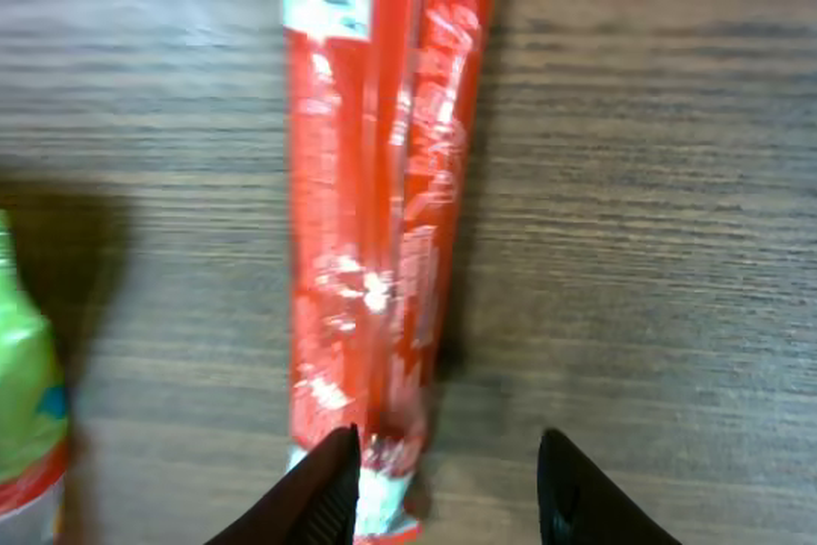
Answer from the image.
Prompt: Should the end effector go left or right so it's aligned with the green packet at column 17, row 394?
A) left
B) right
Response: A

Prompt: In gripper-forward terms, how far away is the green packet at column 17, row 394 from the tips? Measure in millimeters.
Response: 14 millimeters

